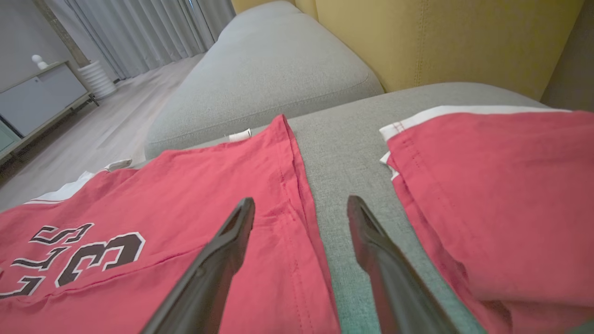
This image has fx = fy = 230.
(1) Distance between pixel 242,249 and pixel 79,41 please
Answer in cm. Leave out the unit.
Solution: 402.6
(2) Which of the two, pixel 446,116 or pixel 549,208, is further from the camera?
Solution: pixel 446,116
(3) Please compute the straight-line distance between pixel 48,22 and pixel 549,208. Answer in cm. Leave out the unit.
Solution: 369.3
(4) Has pixel 242,249 got more than 4 centimeters of space between it and the camera?
Solution: Yep.
(5) Estimate the camera's range to pixel 489,298. Answer in cm. Leave out the unit.
Solution: 9.8
(6) what is distance of pixel 48,22 to the camera
Answer in cm. Leave out the unit.
Solution: 210.2
(7) Looking at this photo, what's the depth of pixel 158,31, in cm? Leave out the unit.
Solution: 286.7
